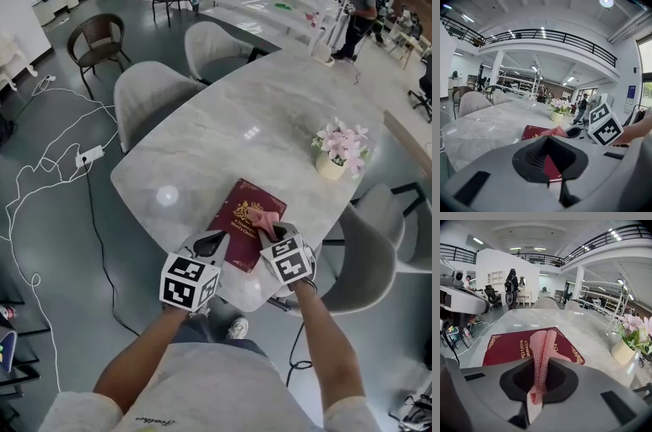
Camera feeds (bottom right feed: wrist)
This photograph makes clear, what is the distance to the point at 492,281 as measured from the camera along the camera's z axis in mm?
2234

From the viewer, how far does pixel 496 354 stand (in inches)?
4.30

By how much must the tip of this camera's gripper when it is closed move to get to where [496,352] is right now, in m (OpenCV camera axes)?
(-0.099, 0.010, 0.006)

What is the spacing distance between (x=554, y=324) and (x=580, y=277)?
10.841 ft

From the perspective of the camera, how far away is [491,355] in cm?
10.2

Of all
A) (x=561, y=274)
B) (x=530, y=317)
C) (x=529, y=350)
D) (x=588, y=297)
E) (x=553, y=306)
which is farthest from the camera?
(x=561, y=274)

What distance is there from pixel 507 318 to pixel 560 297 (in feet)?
18.973

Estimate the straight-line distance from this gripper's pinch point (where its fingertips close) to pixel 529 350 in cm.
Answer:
3.7

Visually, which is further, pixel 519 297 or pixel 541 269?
pixel 541 269

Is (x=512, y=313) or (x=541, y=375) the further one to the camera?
(x=512, y=313)

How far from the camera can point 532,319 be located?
0.365 metres

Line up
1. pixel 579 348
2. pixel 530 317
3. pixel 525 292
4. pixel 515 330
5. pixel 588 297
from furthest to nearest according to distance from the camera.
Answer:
1. pixel 525 292
2. pixel 588 297
3. pixel 530 317
4. pixel 515 330
5. pixel 579 348

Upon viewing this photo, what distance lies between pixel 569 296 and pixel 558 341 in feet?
20.322

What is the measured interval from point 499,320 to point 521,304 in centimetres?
338.7

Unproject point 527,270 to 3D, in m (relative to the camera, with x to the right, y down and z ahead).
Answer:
(-0.905, -2.864, 2.502)

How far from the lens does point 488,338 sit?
7.41 inches

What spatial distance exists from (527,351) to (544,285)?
18.097 feet

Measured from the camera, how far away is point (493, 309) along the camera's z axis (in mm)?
2278

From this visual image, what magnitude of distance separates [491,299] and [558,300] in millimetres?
4995

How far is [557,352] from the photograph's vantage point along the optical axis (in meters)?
0.143

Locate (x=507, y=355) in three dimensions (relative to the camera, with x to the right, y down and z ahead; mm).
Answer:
(-83, 66, 114)

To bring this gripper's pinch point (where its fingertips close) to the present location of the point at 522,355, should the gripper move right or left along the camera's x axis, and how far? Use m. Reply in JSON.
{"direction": "left", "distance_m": 0.036}

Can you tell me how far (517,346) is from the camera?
139 millimetres

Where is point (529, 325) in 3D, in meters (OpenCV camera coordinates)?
(-0.083, -0.001, 0.303)

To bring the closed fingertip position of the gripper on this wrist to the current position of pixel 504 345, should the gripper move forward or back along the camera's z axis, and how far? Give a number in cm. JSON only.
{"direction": "forward", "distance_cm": 2.8}

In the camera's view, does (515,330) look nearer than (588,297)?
Yes

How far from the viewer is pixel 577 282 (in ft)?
8.050
